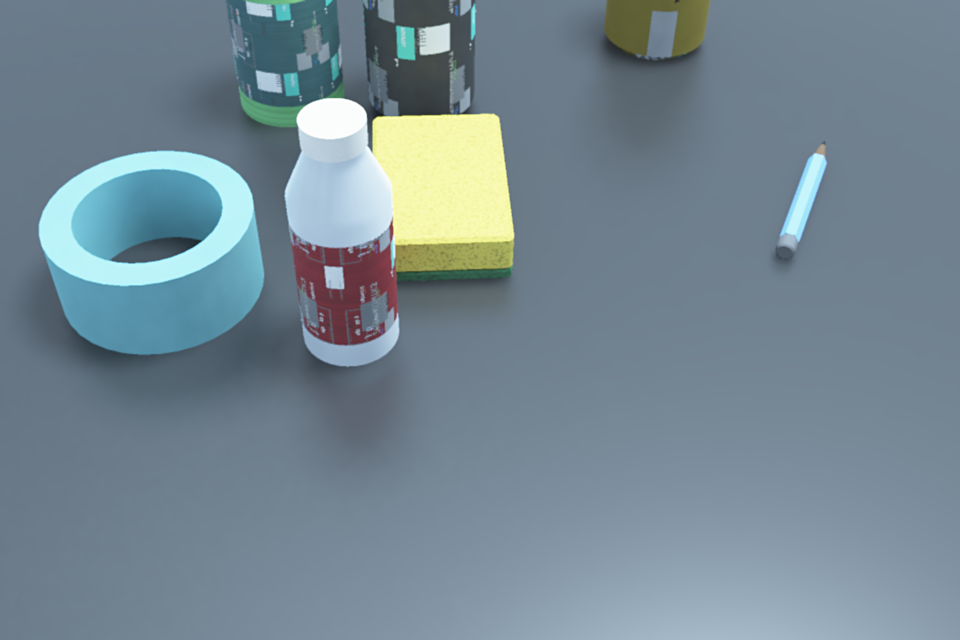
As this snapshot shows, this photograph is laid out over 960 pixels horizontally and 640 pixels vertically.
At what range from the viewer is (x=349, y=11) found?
83.2 centimetres

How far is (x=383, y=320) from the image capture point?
1.886 ft

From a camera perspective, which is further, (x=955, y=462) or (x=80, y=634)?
(x=955, y=462)

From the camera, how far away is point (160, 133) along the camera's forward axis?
0.724m

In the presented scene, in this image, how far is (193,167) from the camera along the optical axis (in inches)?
24.49

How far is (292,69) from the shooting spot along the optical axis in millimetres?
702

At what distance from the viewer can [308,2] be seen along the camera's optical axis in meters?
0.677

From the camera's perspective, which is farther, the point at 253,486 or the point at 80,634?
the point at 253,486

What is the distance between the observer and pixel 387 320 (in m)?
0.578

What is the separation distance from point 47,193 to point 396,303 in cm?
24.2

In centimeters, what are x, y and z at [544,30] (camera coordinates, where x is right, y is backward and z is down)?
(4.5, -81.7, -20.4)

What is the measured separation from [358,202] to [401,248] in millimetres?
96

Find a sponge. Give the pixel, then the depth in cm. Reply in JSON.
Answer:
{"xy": [447, 196], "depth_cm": 63.7}

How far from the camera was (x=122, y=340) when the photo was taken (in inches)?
22.99

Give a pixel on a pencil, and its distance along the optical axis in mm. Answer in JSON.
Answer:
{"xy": [801, 204], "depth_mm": 667}

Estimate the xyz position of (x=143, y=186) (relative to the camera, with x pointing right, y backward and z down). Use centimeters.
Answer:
(-18.2, -62.7, -7.2)

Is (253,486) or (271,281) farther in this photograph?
(271,281)

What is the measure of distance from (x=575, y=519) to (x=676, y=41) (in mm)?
386

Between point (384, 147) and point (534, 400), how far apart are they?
188 millimetres
